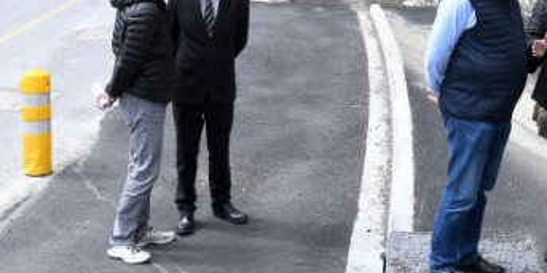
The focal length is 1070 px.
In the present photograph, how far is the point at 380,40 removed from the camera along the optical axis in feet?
47.0

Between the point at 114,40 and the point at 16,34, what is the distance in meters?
10.1

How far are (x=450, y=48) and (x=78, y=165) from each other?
421 cm

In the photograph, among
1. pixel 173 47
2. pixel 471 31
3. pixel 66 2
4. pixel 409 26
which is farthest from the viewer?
pixel 66 2

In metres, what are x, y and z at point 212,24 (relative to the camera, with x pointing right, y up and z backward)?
(-0.38, 0.71, -6.88)

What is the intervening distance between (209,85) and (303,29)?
340 inches

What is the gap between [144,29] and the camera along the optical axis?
6.34 meters

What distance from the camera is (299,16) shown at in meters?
16.8

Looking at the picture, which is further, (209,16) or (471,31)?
(209,16)

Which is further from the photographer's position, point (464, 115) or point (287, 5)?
point (287, 5)

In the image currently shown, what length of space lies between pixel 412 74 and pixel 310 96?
56.0 inches

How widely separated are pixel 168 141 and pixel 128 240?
2.79 m

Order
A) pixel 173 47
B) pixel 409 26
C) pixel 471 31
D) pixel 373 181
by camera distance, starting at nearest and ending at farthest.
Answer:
1. pixel 471 31
2. pixel 173 47
3. pixel 373 181
4. pixel 409 26

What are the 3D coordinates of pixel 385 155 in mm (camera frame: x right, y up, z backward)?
(911, -158, -8761)

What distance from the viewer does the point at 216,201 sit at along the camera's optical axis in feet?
24.0

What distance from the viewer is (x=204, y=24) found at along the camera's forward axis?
6.86m

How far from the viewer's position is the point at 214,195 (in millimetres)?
7308

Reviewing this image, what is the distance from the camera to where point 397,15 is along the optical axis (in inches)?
670

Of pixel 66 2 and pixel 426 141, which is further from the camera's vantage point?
pixel 66 2

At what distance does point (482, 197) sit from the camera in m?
5.89

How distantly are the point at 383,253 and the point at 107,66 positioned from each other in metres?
7.89

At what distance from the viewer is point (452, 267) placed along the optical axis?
19.0 feet

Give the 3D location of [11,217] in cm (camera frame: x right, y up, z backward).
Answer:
(-174, -54, -746)
